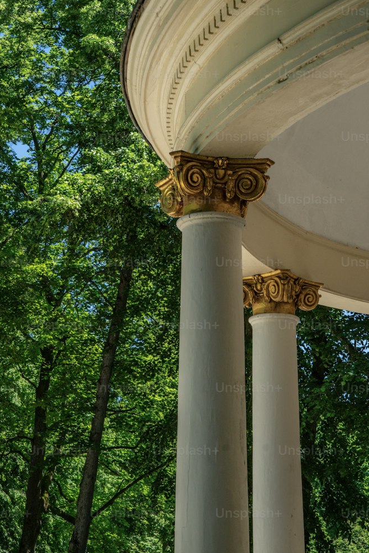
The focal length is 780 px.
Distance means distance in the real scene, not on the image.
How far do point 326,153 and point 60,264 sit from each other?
59.4 feet

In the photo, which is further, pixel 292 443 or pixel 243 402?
pixel 292 443

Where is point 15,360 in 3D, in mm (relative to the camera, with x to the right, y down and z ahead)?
(-6279, 3112, 29117)

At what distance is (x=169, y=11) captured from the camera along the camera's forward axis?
9877 millimetres

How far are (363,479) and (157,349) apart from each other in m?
10.6

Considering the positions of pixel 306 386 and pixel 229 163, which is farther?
pixel 306 386

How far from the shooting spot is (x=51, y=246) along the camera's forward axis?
32.3 metres

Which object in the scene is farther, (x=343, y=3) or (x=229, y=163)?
(x=229, y=163)

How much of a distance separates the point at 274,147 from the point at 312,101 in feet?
22.3

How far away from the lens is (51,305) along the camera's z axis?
33.2 metres

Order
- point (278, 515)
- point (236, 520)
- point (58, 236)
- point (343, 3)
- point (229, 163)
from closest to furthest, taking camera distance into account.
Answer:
1. point (343, 3)
2. point (236, 520)
3. point (229, 163)
4. point (278, 515)
5. point (58, 236)

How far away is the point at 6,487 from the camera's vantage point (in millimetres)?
37606

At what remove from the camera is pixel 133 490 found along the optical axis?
40.4 m

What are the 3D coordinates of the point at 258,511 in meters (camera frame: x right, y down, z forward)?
(1.34, 4.25, 14.57)

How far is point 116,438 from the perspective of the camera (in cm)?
3982

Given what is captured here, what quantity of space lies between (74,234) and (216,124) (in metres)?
21.3

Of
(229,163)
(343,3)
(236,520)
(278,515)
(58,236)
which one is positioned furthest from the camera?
(58,236)

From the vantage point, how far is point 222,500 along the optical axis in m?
9.28

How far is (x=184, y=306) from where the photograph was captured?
10.2m

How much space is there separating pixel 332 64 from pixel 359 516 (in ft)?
100

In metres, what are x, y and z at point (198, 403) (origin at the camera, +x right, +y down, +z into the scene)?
(0.17, 1.53, 9.63)

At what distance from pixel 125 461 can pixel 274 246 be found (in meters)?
23.2

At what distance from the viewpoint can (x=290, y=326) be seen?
15847mm
